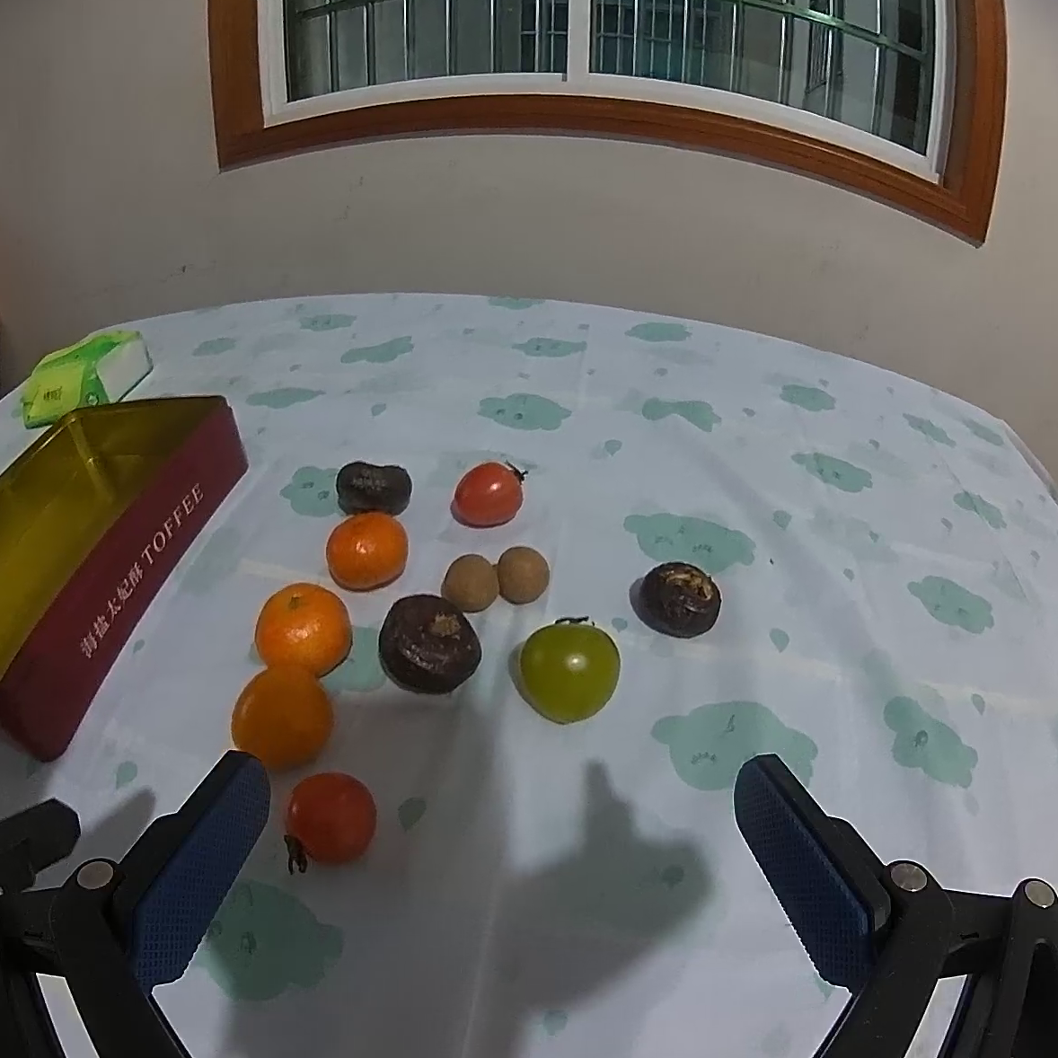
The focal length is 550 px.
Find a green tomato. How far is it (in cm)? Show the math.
Location: (569, 661)
Opposite edges: (569, 619), (569, 721)
Apparent size = 721 - 619 = 102 px
Real size ≈ 3.8 cm
Distance from the camera = focal length × real size / apparent size = 550 × 3.8 / 102 = 20.5 cm
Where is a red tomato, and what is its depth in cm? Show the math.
Location: (489, 490)
Opposite edges: (456, 489), (522, 501)
Apparent size = √((522 - 456)² + (501 - 489)²) = 67 px
Real size ≈ 3.4 cm
Distance from the camera = focal length × real size / apparent size = 550 × 3.4 / 67 = 27.9 cm
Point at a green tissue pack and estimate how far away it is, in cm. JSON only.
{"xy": [101, 369], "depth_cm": 39.3}
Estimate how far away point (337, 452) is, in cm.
34.0
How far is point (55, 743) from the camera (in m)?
0.185
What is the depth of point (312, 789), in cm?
16.7
